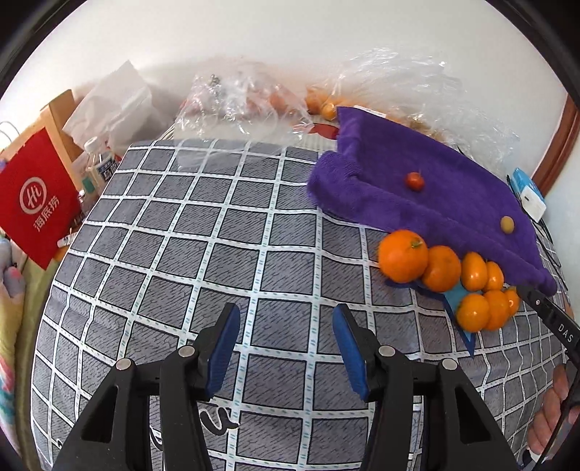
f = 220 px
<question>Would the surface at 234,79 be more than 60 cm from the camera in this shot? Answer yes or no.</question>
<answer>no</answer>
